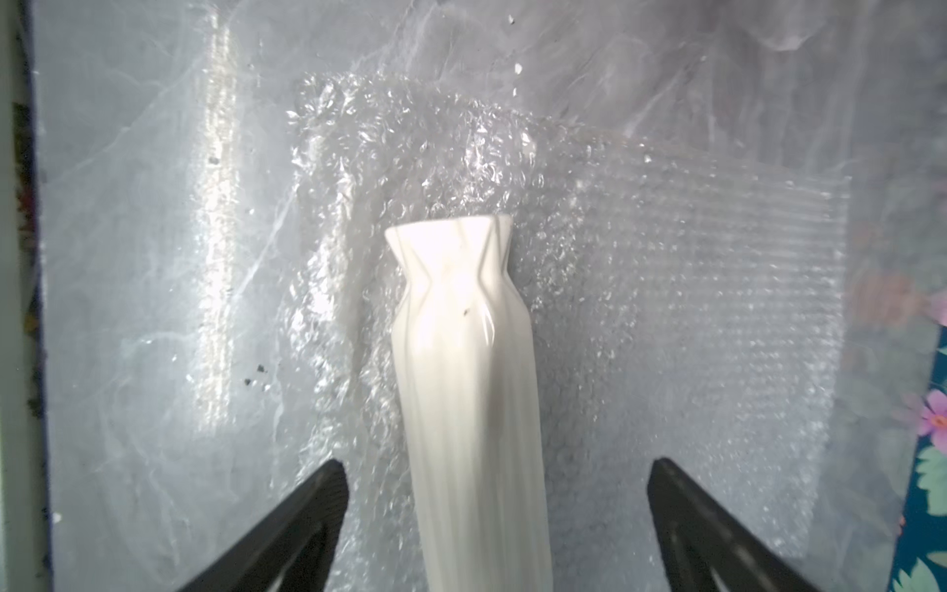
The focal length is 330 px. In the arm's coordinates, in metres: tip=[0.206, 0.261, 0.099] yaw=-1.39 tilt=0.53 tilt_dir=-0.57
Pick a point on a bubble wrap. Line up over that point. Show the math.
Bubble wrap: at (667, 308)
Going straight down, the gripper lands at: (457, 427)
Gap right in the image ≈ 0.165 m
Gap up in the image ≈ 0.028 m
Image right, in the arm's axes = (cos(yaw), sin(yaw)) = (cos(-1.39), sin(-1.39)) = (0.180, -0.984)
Image up, in the arm's axes = (-sin(yaw), cos(yaw)) = (0.984, 0.180)
Move = gap right × image right + gap up × image up = 0.165 × (0.180, -0.984) + 0.028 × (0.984, 0.180) = (0.057, -0.157) m
New position = tip + move = (0.206, 0.261) + (0.057, -0.157) = (0.263, 0.104) m
Distance to move = √(0.057² + (-0.157)²) = 0.167 m
Already lined up (within 0.02 m)? 0.167 ≥ 0.02, so no
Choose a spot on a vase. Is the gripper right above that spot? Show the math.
Vase: at (472, 384)
Going straight down, the gripper lands at: (457, 427)
Gap right in the image ≈ 0.006 m
Gap up in the image ≈ 0.015 m
Image right, in the arm's axes = (cos(yaw), sin(yaw)) = (cos(-1.39), sin(-1.39)) = (0.180, -0.984)
Image up, in the arm's axes = (-sin(yaw), cos(yaw)) = (0.984, 0.180)
Move = gap right × image right + gap up × image up = 0.006 × (0.180, -0.984) + 0.015 × (0.984, 0.180) = (0.016, -0.003) m
New position = tip + move = (0.206, 0.261) + (0.016, -0.003) = (0.222, 0.258) m
Distance to move = √(0.016² + (-0.003)²) = 0.016 m
Lined up (within 0.02 m)? 0.016 < 0.02, so yes
